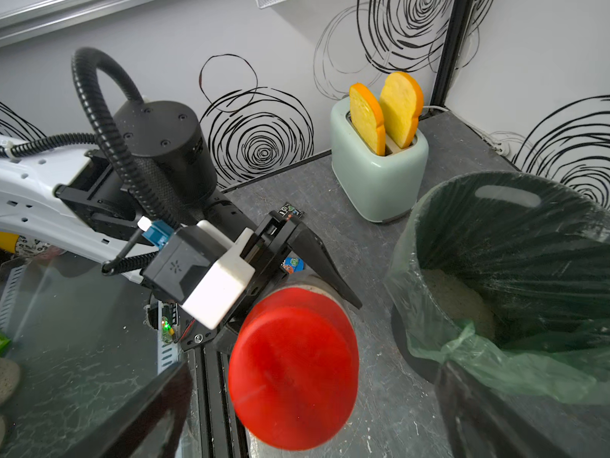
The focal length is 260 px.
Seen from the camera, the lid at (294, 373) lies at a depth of 10.3 centimetres.
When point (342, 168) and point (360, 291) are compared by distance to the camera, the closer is point (360, 291).
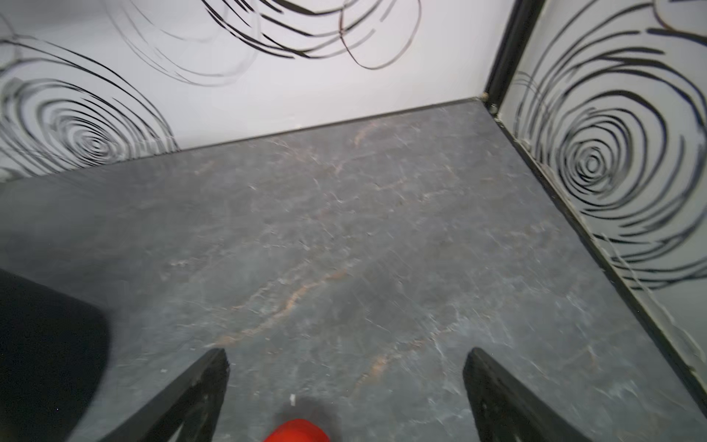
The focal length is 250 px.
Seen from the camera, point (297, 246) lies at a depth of 32.3 centimetres.
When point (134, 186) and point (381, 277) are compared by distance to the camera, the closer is point (381, 277).
